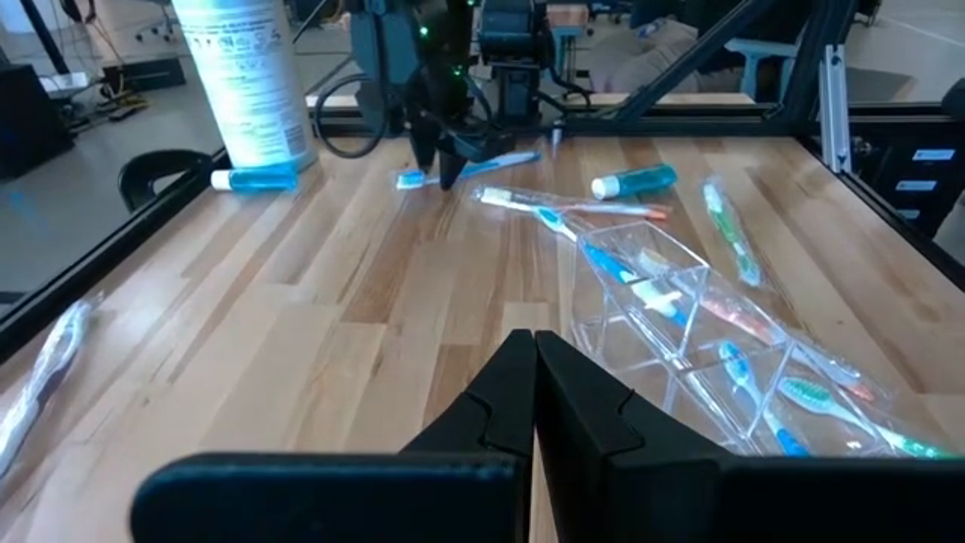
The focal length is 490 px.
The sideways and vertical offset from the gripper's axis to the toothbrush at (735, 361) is 15.9 cm to the right and 11.1 cm down.
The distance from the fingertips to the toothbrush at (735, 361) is 27.5 cm.
